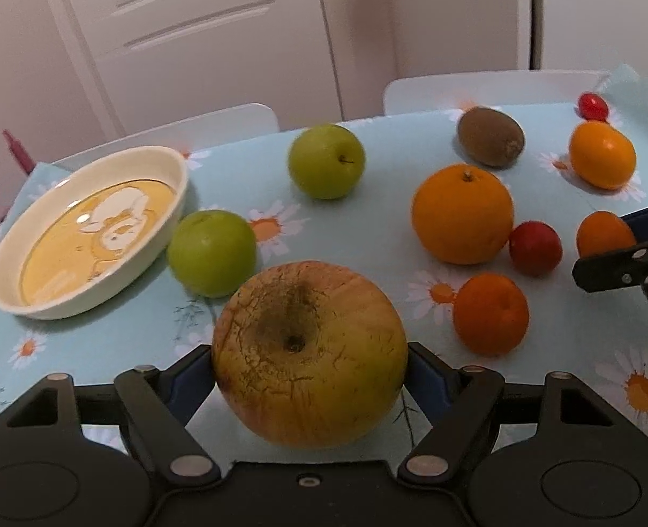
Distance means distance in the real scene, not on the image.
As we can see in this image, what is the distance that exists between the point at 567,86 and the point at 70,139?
1.251 metres

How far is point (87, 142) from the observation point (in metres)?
1.095

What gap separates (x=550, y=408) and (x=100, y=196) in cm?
39.3

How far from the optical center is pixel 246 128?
0.361m

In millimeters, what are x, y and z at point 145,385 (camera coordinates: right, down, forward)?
(-44, 31, 90)

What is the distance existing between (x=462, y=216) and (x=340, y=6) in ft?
3.479

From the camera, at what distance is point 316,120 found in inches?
49.55

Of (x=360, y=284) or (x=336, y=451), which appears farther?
(x=336, y=451)

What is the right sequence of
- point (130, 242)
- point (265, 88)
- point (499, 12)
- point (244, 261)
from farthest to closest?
point (265, 88), point (499, 12), point (130, 242), point (244, 261)

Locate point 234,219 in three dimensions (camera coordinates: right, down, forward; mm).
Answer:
(-51, -25, 223)

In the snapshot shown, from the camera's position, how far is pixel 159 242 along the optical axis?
0.823ft

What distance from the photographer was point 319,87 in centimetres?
117.2

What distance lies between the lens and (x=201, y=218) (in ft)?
0.710

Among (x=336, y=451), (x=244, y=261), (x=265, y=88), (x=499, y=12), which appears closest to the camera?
(x=336, y=451)

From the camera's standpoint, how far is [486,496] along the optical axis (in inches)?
2.01

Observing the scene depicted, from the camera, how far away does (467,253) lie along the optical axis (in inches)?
8.09

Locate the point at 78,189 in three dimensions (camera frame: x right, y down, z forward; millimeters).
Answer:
(-246, -74, 343)

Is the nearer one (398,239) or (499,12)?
(398,239)

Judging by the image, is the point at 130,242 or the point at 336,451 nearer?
the point at 336,451

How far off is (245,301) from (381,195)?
177mm

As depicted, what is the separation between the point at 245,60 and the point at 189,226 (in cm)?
107.1

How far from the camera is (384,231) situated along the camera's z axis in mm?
257

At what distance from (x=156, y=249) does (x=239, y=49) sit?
1040mm
